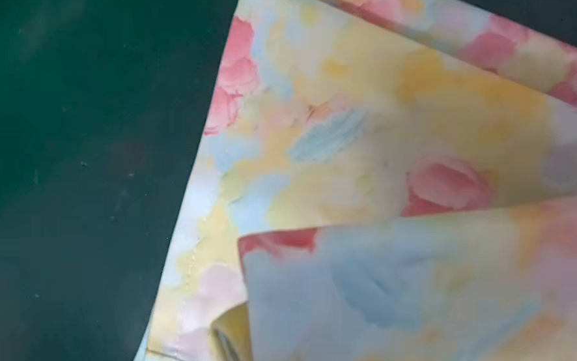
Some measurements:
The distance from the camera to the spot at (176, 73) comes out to 0.175m.
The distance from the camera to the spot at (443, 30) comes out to 0.159m.
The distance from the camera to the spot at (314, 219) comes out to 0.162m.
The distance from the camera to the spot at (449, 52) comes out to 0.159m.
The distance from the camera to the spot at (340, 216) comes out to 0.161m.
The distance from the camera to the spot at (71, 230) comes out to 0.181m.
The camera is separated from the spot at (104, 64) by 0.178m.
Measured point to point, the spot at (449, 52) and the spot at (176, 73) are 0.104m apart.
